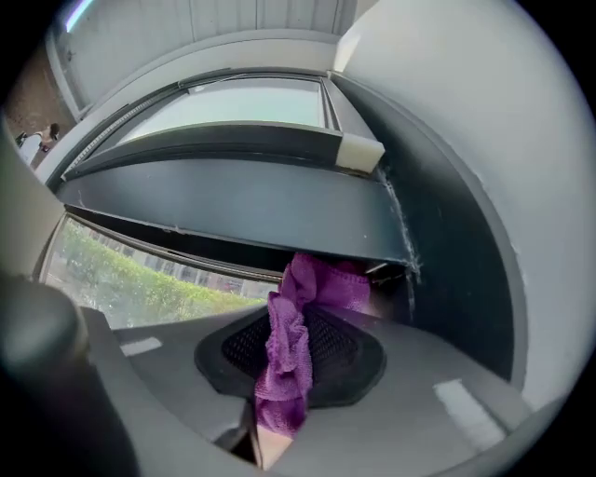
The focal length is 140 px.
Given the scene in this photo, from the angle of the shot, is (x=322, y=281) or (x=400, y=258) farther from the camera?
(x=322, y=281)

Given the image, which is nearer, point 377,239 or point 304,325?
point 377,239

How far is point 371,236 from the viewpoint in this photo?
0.234 feet

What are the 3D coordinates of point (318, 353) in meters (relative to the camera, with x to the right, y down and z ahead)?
(0.016, 0.081, 0.079)

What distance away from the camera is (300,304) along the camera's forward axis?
101 mm

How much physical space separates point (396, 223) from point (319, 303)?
0.078 meters

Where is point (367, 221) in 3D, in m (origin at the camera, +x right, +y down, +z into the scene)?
(0.041, -0.007, 0.076)

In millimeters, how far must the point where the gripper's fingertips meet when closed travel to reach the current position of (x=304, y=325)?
24

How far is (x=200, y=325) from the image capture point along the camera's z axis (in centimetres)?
5.3

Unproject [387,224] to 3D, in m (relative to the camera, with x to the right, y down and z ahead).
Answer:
(0.056, -0.005, 0.076)

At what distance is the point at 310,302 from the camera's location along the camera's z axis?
0.334 ft

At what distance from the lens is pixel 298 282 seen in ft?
0.339

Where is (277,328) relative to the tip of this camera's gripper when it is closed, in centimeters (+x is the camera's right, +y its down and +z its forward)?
(-0.4, 0.8, -2.5)

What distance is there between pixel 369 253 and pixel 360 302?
5.1cm

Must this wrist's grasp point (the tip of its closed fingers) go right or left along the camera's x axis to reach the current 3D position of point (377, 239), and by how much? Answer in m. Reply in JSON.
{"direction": "right", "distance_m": 0.052}

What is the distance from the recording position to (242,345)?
6.1 centimetres

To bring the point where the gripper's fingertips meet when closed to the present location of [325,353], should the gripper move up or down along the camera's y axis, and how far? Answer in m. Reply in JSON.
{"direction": "down", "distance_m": 0.022}

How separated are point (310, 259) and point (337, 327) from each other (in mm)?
50

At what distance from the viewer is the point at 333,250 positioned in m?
0.072

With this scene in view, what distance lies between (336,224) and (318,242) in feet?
0.050

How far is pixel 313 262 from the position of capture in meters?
0.105

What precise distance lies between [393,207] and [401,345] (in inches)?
3.14

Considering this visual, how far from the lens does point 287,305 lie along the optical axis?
96mm

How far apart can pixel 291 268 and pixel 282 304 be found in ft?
0.088
